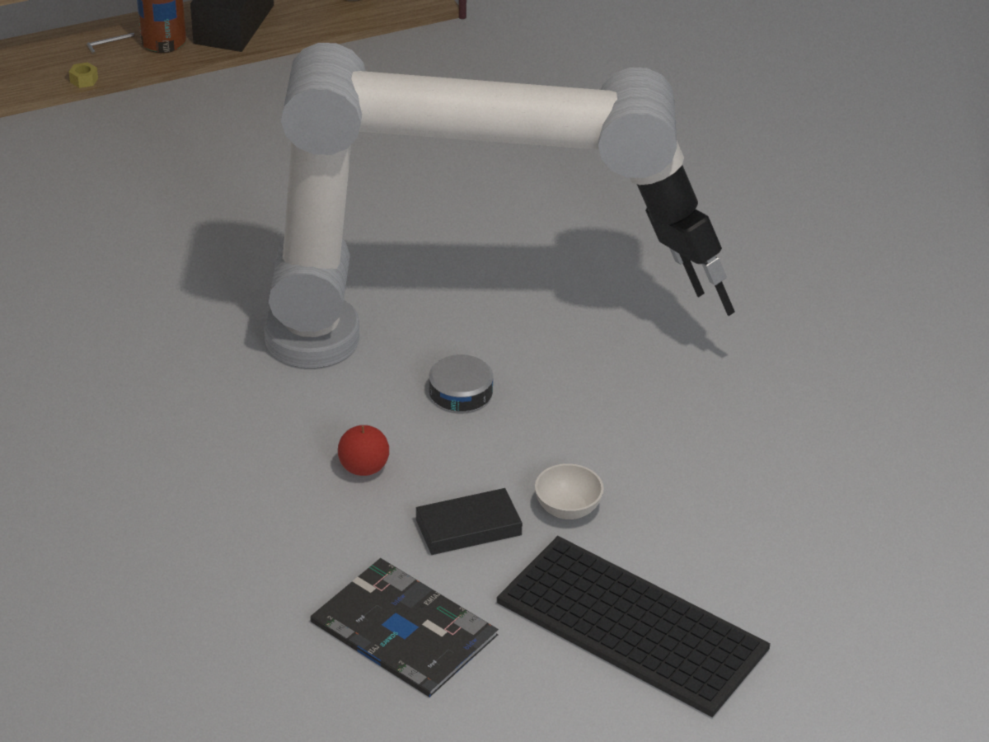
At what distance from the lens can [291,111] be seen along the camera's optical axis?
2.66 meters

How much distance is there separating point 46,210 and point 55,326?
27.4cm

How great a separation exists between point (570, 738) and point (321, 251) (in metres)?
0.75

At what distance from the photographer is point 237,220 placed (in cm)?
317.1

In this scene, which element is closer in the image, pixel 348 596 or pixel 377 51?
pixel 348 596

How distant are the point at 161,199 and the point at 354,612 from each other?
2.952 ft

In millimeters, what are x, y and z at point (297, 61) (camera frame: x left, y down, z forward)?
(246, -388, 2718)

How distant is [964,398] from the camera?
9.512ft

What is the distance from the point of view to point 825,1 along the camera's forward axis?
368.1 centimetres

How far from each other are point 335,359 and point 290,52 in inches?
31.01

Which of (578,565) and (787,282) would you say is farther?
(787,282)

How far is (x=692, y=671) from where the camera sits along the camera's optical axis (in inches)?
98.27

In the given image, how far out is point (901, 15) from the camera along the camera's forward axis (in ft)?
11.98

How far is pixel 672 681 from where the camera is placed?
2487mm

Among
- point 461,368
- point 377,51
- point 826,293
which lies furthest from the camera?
point 377,51

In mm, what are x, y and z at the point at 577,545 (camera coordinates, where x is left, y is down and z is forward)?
(-101, 213, 2655)

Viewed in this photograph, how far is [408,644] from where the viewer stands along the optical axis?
252.8cm
